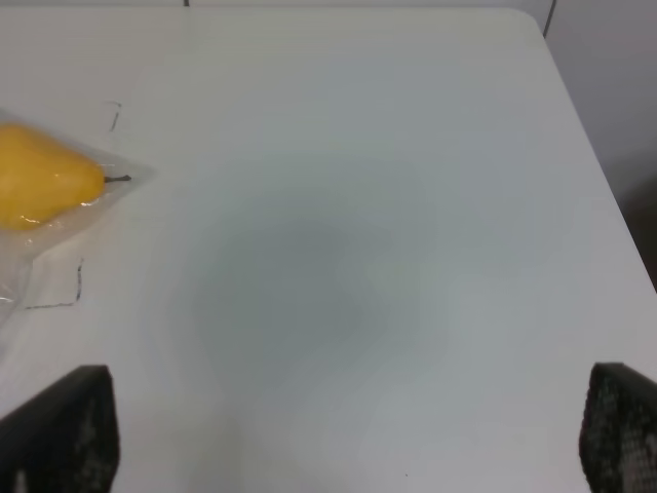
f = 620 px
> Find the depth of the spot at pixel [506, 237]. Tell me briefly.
I'd say 48.7 cm.
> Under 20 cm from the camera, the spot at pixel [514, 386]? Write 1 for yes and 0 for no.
0
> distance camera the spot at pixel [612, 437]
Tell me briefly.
Looks like 10.7 cm.
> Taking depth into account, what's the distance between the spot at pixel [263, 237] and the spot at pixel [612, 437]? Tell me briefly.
My estimate is 39.4 cm.
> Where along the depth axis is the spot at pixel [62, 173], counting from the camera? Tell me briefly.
Depth: 47.0 cm.
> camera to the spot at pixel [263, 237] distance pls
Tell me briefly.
Around 48.6 cm.
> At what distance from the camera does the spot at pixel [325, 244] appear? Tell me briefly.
It's about 48.1 cm away.
